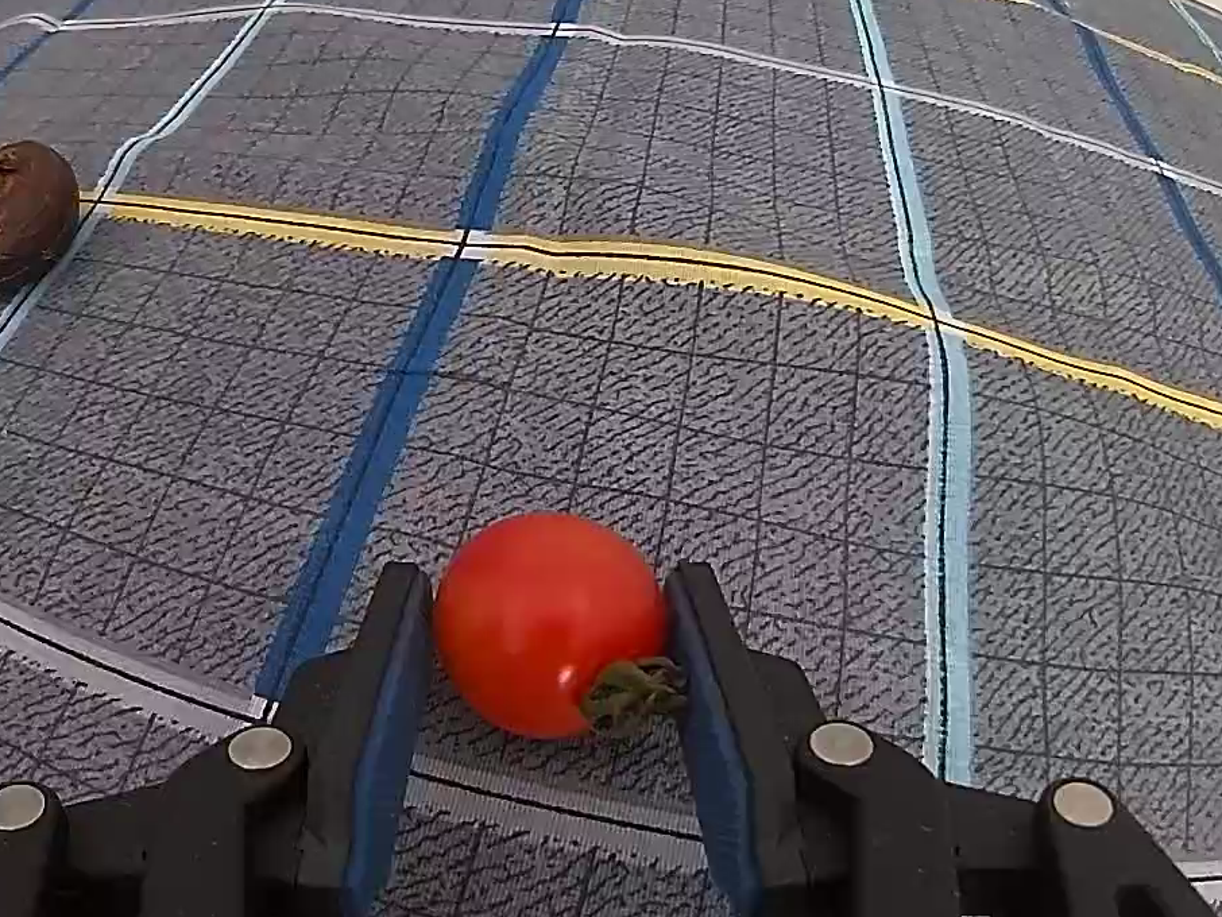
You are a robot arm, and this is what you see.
Query: If the dark brown fruit @ column 10, row 215 gets towed away from the middle of the image, which side goes first, left or right?
Result: Left.
Query: Where would you grab the dark brown fruit @ column 10, row 215, its right or left side, to pull it in toward the middle of the image?
Result: Right.
Query: Using screen coordinates where y increases downward, is the dy needed to move a cursor from the dark brown fruit @ column 10, row 215 to the small red tomato @ column 549, row 616 positive or negative?
Result: Positive.
Query: Cutting a taut straight cable from the camera to each object, which object, the dark brown fruit @ column 10, row 215 or the small red tomato @ column 549, row 616, gets the shorter cable?
Result: The small red tomato.
Query: Which of the dark brown fruit @ column 10, row 215 or the small red tomato @ column 549, row 616 could a straight wire from the camera reach only using the longer length?
Result: The dark brown fruit.
Query: Trimming the picture strip by strip from its top, does the dark brown fruit @ column 10, row 215 survive longer than the small red tomato @ column 549, row 616?
Result: No.
